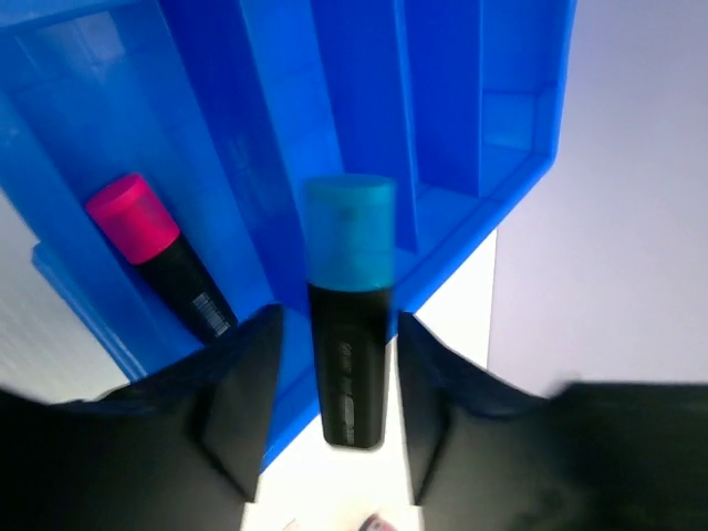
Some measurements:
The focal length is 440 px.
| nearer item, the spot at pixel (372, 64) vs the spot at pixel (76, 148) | spot at pixel (76, 148) |
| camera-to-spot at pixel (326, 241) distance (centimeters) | 13.0 |
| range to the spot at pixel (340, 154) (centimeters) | 28.6 |
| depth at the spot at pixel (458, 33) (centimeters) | 27.0 |
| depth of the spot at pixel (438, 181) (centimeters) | 35.6 |
